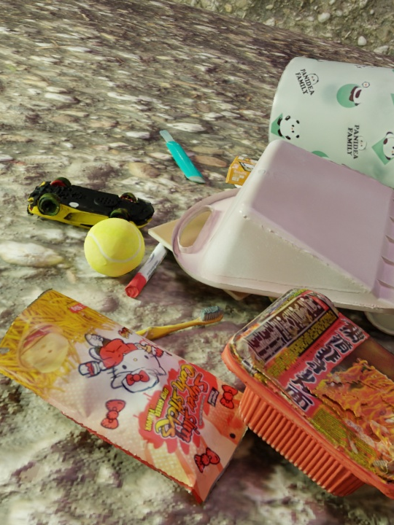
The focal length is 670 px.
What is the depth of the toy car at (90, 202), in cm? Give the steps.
Edges: (30, 192), (150, 220)
True span parallel to the image plane ~ 15.3 cm
Span in pixels = sqrt((150 - 30)**2 + (220 - 192)**2) = 123 px
Distance = focal length * true span / span in pixels = 670 * 15.3 / 123 = 83.3 cm
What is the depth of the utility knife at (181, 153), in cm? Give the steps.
Edges: (161, 130), (199, 183)
True span parallel to the image plane ~ 10.8 cm
Span in pixels = sqrt((199 - 161)**2 + (183 - 130)**2) = 65 px
Distance = focal length * true span / span in pixels = 670 * 10.8 / 65 = 111.3 cm
